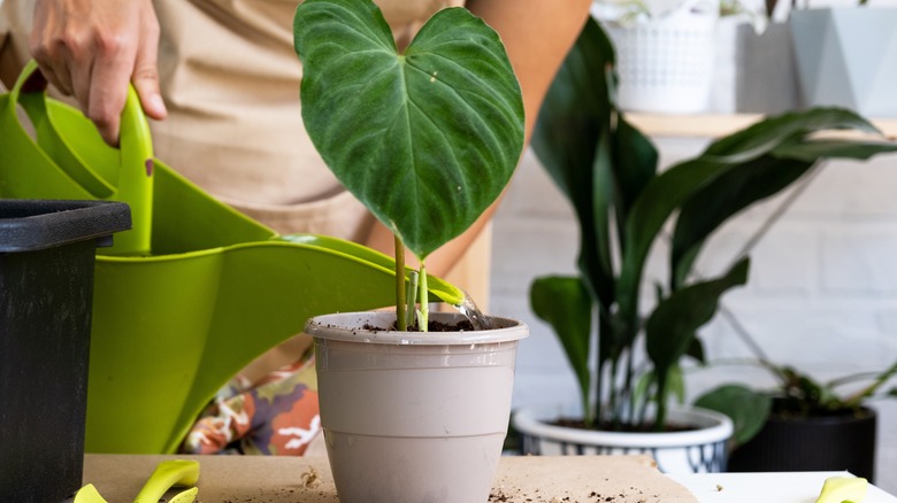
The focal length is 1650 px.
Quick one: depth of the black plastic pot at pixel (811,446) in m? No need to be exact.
about 1.6 m

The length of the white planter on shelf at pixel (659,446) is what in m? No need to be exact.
about 0.2 m

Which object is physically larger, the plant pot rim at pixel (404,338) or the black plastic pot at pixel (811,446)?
the black plastic pot

